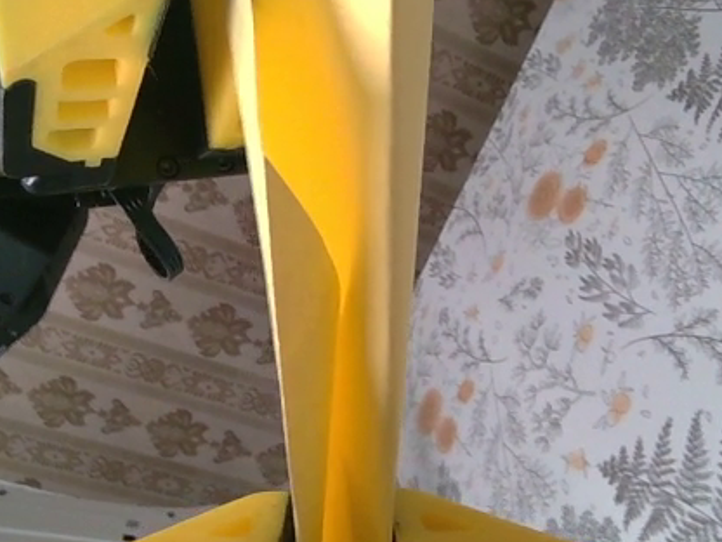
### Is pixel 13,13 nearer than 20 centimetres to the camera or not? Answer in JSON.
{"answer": true}

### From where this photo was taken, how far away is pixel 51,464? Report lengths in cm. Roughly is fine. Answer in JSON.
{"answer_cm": 76}

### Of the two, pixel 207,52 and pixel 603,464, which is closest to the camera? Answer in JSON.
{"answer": "pixel 207,52"}

